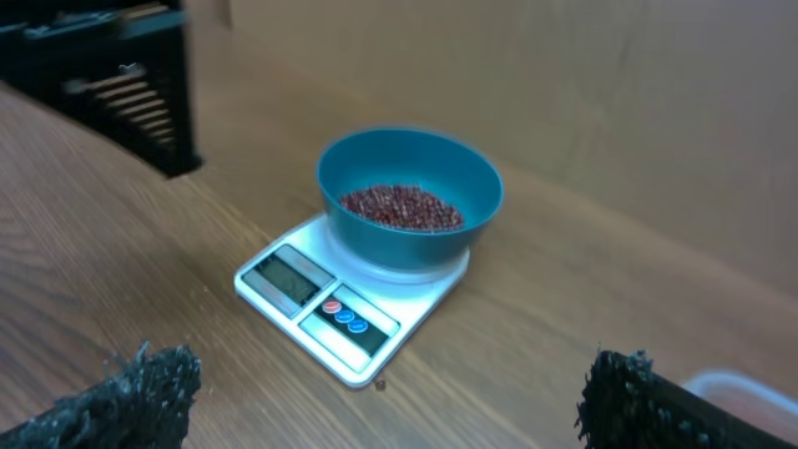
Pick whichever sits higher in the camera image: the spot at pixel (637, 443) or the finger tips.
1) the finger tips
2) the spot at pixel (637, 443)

1

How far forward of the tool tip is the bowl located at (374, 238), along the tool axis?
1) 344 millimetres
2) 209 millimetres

2

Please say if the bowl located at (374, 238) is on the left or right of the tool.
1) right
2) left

2

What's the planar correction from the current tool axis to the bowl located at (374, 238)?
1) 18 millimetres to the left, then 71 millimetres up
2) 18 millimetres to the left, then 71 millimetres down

2

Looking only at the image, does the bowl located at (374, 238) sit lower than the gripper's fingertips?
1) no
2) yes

1

